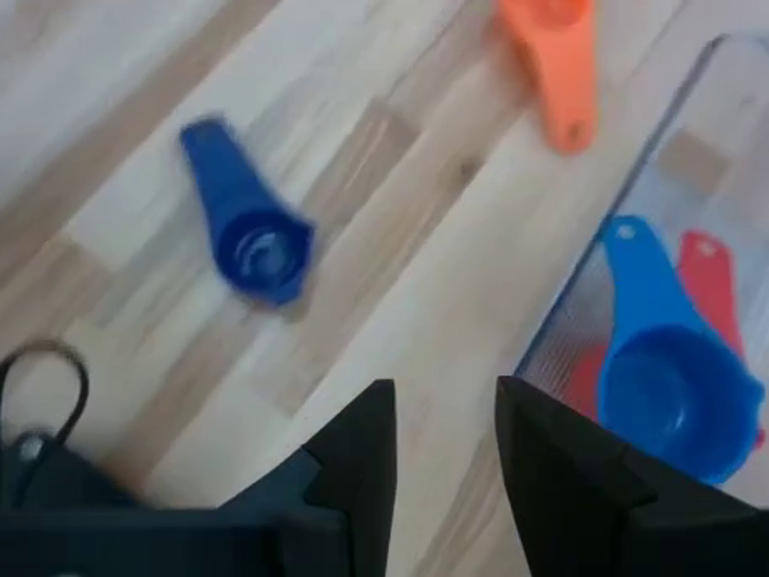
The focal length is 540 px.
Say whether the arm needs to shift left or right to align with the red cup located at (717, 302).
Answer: Right!
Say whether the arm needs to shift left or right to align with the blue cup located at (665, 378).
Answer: Right!
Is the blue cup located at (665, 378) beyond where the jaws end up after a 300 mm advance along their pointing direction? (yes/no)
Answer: No
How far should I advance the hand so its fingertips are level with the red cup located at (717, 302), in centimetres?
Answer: 17.2 cm in the pointing direction.
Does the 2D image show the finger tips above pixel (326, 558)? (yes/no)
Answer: Yes.
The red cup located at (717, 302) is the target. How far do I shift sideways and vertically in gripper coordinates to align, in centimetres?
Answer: The gripper should go 15.9 cm right and 3.9 cm down.
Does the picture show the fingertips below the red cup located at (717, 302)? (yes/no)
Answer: Yes.
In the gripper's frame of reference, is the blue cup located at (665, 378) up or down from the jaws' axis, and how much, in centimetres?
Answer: Move 8.7 cm down.
